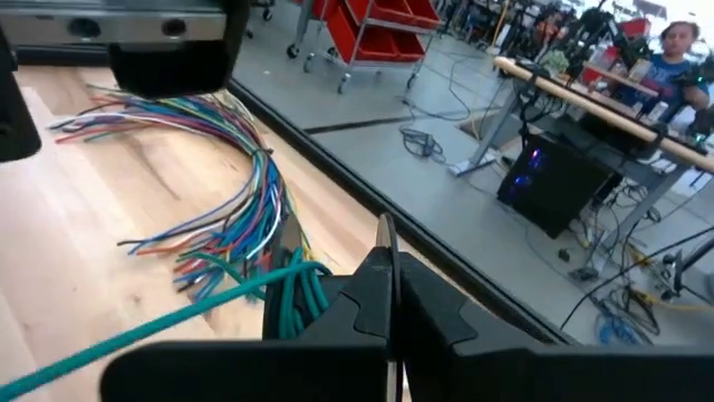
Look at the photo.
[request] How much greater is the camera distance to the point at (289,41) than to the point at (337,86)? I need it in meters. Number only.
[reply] 0.55
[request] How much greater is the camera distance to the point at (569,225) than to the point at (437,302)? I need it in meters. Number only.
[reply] 2.24
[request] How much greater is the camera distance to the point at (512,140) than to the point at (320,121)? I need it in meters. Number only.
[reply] 0.61
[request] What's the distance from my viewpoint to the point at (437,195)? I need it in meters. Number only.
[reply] 2.16
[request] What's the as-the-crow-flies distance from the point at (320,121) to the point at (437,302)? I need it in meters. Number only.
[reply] 2.46
